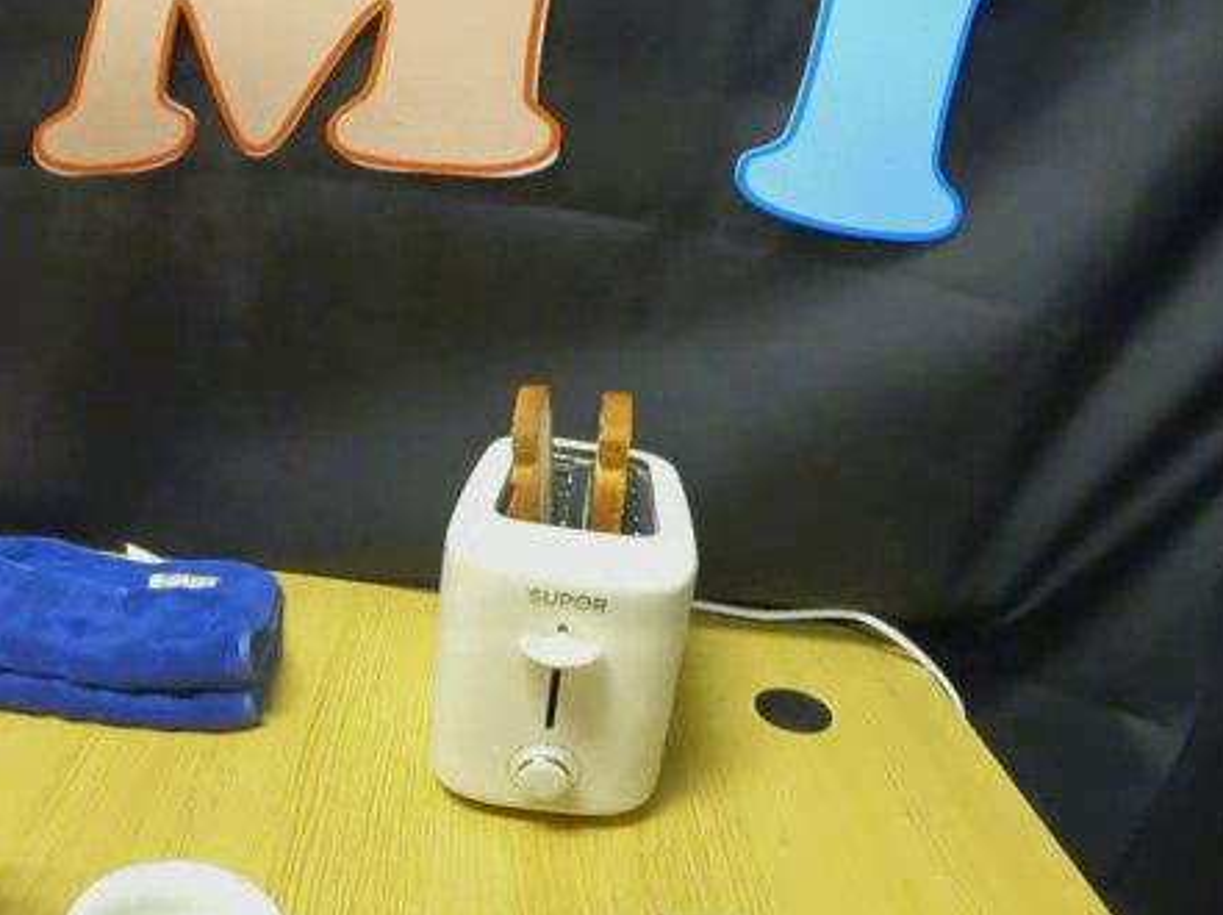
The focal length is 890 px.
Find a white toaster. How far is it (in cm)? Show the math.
Position in the image: (564, 605)
Opposite edges: (439, 619), (682, 638)
Span in the image = √((682 − 439)² + (638 − 619)²) = 244 px
True span ≈ 11.8 cm
Depth = focal length × true span ÷ span in the image = 890 × 11.8 ÷ 244 = 43.0 cm
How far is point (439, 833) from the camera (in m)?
0.434
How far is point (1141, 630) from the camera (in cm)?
70.7
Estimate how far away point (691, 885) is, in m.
0.429
